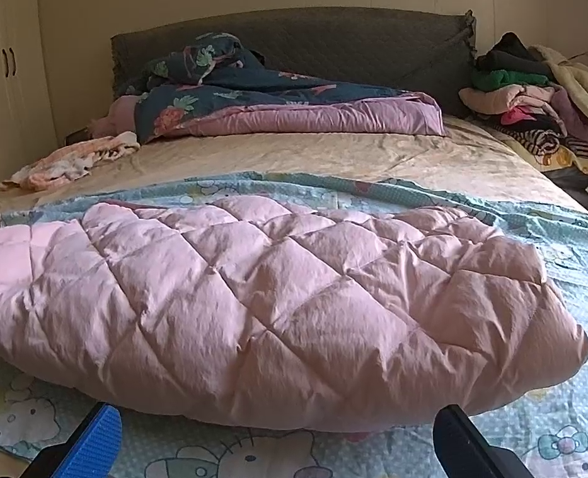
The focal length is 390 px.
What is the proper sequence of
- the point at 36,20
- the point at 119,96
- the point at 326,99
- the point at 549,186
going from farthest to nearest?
the point at 36,20 → the point at 119,96 → the point at 326,99 → the point at 549,186

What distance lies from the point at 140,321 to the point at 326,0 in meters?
2.337

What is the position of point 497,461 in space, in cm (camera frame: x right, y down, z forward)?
(4.9, 5.0, 7.1)

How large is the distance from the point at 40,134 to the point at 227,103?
1931 mm

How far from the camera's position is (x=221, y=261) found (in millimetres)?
288

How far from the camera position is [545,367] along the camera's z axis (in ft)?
0.599

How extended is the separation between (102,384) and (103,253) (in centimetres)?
11.6

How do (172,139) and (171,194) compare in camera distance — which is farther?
(172,139)

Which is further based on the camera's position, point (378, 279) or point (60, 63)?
point (60, 63)

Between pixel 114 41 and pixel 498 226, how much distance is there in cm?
244.7

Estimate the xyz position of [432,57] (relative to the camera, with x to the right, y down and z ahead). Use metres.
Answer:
(0.754, -1.017, 1.867)

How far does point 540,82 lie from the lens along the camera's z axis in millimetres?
1448

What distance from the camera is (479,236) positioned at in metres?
0.344

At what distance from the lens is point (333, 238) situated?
0.314 meters

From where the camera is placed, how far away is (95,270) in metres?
0.274

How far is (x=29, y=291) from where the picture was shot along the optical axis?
0.271 m

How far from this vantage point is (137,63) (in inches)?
80.95

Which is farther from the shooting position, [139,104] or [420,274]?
[139,104]

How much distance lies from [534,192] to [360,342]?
801 millimetres

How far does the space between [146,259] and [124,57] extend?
7.626 ft

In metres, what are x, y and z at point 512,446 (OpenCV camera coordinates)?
(0.169, 0.148, 0.226)

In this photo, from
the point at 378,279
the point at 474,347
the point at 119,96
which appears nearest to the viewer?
the point at 474,347

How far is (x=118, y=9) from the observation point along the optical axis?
6.910ft
